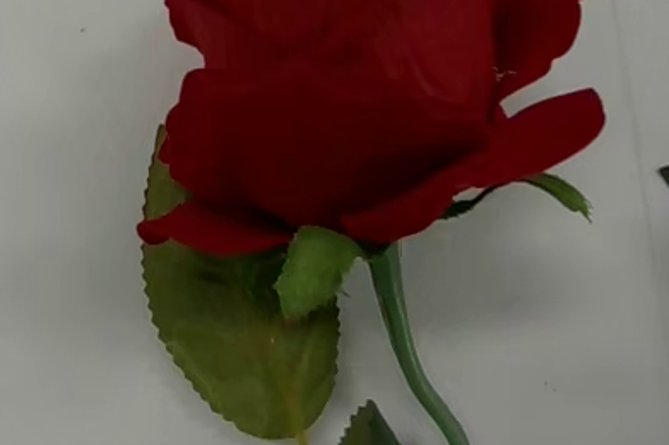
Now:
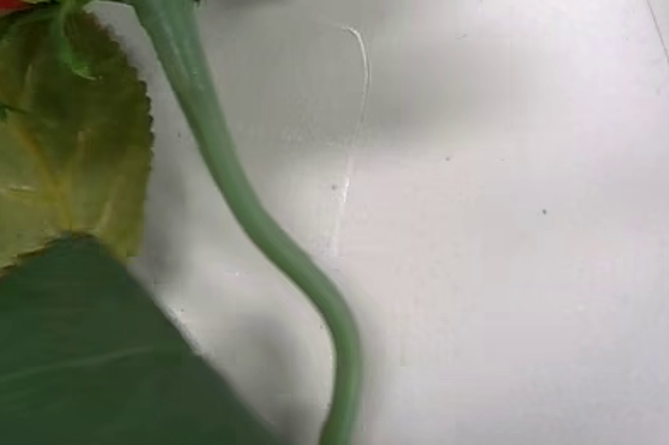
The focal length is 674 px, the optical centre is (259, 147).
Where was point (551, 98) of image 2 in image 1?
[572, 306]
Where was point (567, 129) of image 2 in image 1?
[579, 330]
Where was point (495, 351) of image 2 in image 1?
out of view
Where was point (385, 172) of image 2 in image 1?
[450, 339]
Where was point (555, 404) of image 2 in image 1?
out of view
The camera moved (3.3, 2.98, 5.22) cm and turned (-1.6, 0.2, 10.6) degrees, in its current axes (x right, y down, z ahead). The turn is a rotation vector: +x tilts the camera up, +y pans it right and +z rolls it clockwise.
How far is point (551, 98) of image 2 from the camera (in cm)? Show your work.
Match in image 1: (572, 306)
Lens distortion: small
Corrected for the turn = (572, 306) rotated by (1.6, -0.2, -10.6) degrees = (590, 227)
Disparity in y = 227 - 98 = 129 px
Pixels from centre = 227 - 147 = 80 px
Depth = (focal length * move down - pixels from centre * move ahead) / disparity = (674 * 2.98 - 80 * 5.22) / 129 = (2008.52 - 417.6) / 129 = 1590.92 / 129 = 12.3 cm
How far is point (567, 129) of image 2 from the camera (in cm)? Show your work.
Match in image 1: (579, 330)
Lens distortion: small
Corrected for the turn = (579, 330) rotated by (1.6, -0.2, -10.6) degrees = (600, 249)
Disparity in y = 249 - 129 = 120 px
Pixels from centre = 249 - 147 = 102 px
Depth = (focal length * move down - pixels from centre * move ahead) / disparity = (674 * 2.98 - 102 * 5.22) / 120 = (2008.52 - 532.44) / 120 = 1476.08 / 120 = 12.3 cm
